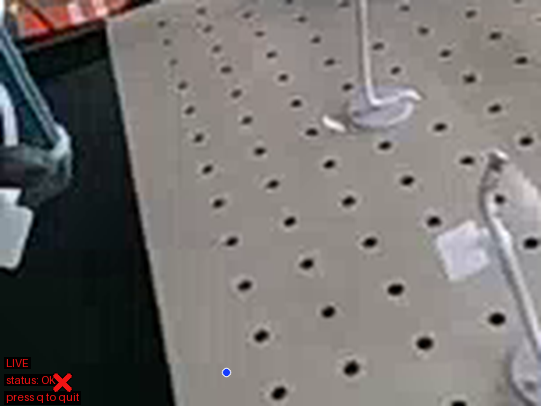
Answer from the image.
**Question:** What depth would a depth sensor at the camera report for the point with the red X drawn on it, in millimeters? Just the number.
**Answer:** 440

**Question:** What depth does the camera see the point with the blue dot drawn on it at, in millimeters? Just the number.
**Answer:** 312

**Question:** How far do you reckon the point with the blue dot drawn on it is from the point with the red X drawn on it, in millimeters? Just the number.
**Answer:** 167

